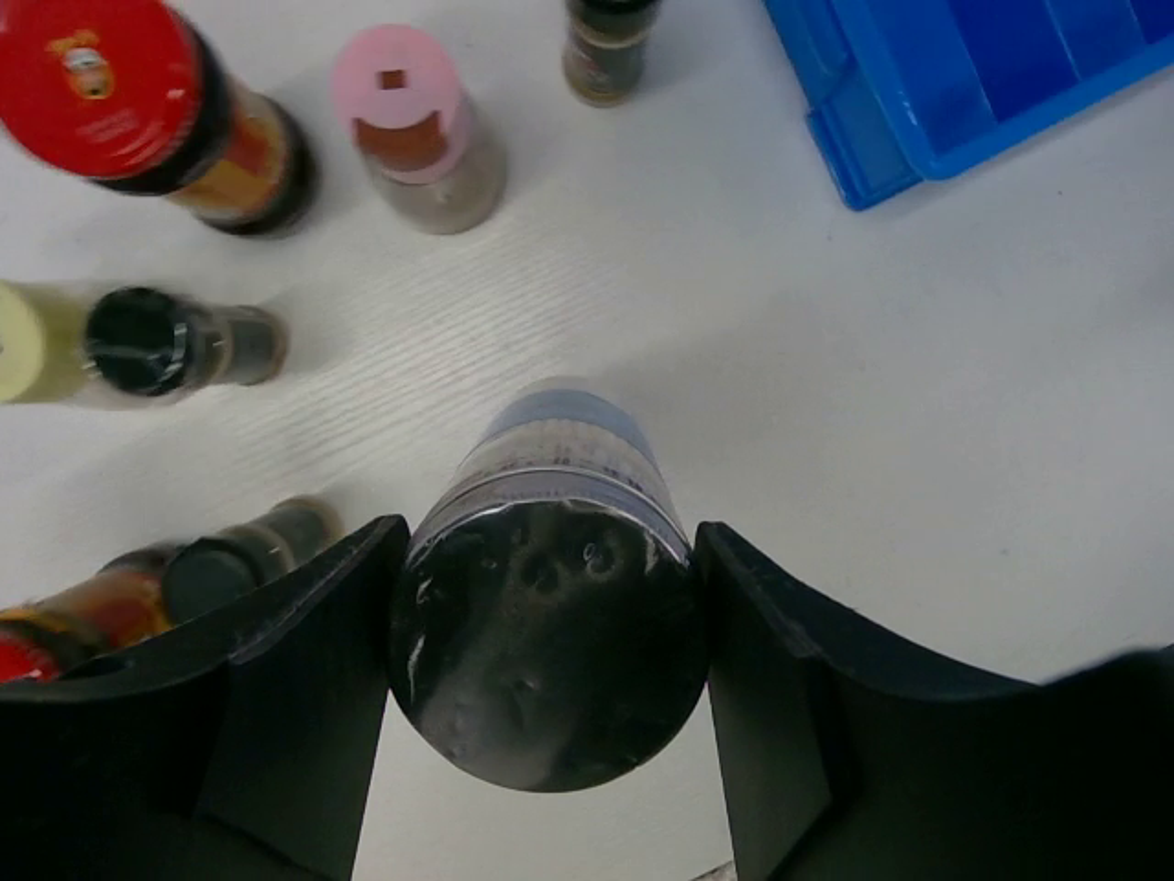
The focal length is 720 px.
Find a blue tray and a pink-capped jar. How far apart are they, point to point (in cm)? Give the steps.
Blue tray: pixel (923, 87), depth ≈ 35.4 cm
Pink-capped jar: pixel (433, 156), depth ≈ 26.4 cm
Difference across the image ≈ 23.7 cm
Depth difference = 35.4 - 26.4 = 9.0 cm
Total distance = √(difference across the image² + depth difference²) = √(23.7² + 9.0²) = 25.4 cm
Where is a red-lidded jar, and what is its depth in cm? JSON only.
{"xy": [116, 92], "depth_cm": 22.3}
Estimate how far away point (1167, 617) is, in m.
0.397
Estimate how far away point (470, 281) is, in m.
0.362
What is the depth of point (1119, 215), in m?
0.369
